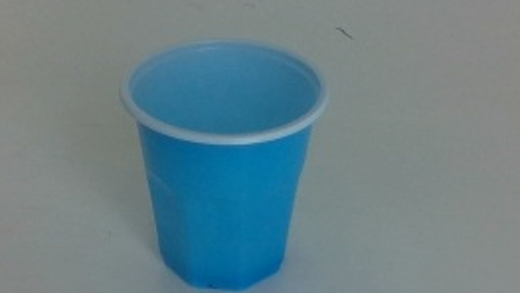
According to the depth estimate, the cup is three hundred forty-six millimetres from the camera.
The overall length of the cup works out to ninety-one millimetres.
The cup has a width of fifty-eight millimetres.
